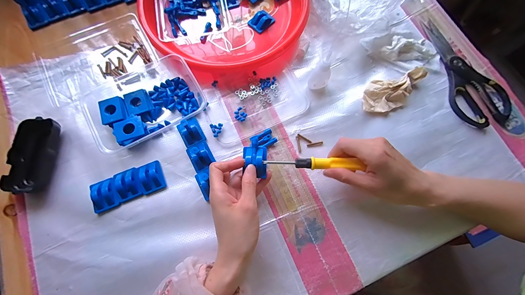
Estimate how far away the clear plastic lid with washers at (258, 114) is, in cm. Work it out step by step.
Edges: (210, 121), (299, 81)
Real size ≈ 16.5 cm
Size in pixels = √((299 − 210)² + (121 − 81)²) = 98 px
Focal length ≈ 230 px
Distance = focal length × real size ÷ size in pixels = 230 × 16.5 ÷ 98 = 38.7 cm
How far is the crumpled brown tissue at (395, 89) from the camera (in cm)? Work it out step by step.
Edges: (363, 95), (427, 75)
Real size ≈ 11.1 cm
Size in pixels = √((427 − 363)² + (95 − 75)²) = 67 px
Distance = focal length × real size ÷ size in pixels = 230 × 11.1 ÷ 67 = 38.1 cm
